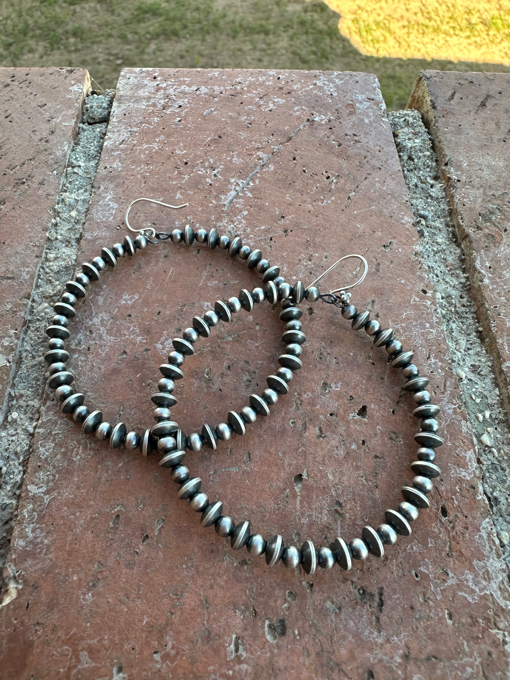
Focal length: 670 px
the silver ear wire hook at (148, 201) how wide
0.4 in
What's the range from the camera to the silver ear wire hook at (148, 201)?
A: 4.2 in
B: 7.0 in
B
